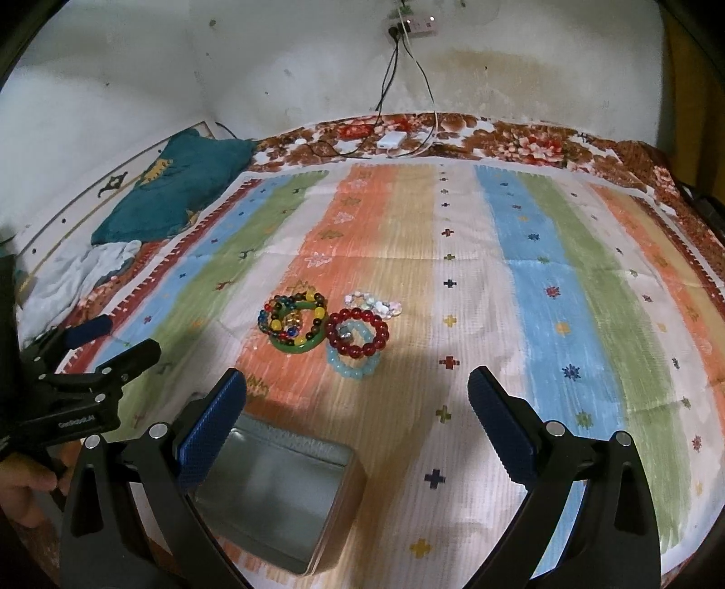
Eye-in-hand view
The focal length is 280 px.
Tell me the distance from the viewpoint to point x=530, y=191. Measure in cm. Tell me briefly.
Estimated at 50.4 cm.
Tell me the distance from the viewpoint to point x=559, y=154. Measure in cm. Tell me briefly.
Estimated at 62.9 cm.
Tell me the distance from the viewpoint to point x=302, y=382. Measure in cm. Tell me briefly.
Estimated at 26.8 cm.
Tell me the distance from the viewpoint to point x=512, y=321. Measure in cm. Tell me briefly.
Estimated at 27.8 cm.
